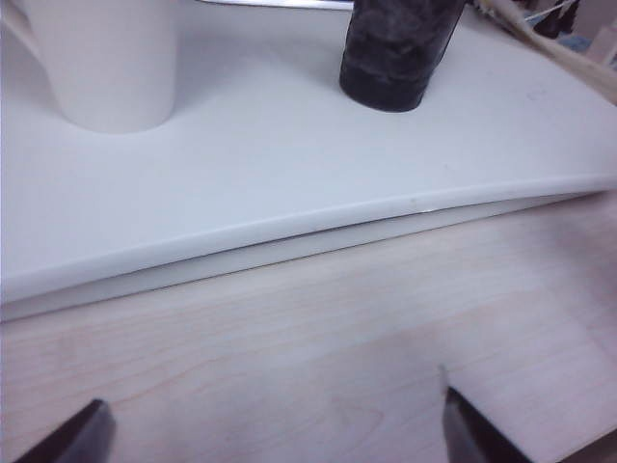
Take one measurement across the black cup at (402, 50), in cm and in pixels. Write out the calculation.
Physical size ~ 7.2 cm
Endpoints: (347, 37), (440, 59)
Size in the image = sqrt((440 - 347)**2 + (59 - 37)**2) = 96 px
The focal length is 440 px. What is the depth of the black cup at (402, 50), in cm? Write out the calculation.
Depth = focal length * physical size / size in the image = 440 * 7.2 / 96 = 33.0 cm
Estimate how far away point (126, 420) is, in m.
0.20
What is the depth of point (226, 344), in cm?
23.5
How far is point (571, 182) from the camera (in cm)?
32.8
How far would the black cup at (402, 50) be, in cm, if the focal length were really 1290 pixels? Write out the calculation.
Depth = focal length * physical size / size in the image = 1290 * 7.2 / 96 = 96.8 cm
